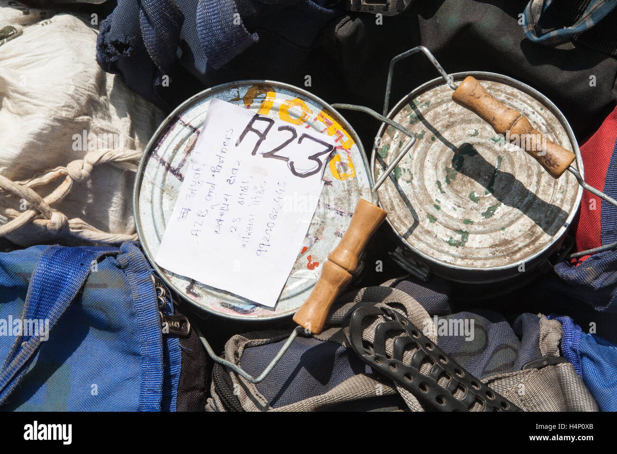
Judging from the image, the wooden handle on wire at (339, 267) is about 9.5 cm long.
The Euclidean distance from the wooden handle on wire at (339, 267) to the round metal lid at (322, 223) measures 6.9 cm.
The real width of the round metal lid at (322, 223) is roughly 18.6 cm.
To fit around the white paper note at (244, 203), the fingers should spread 10.2 cm.
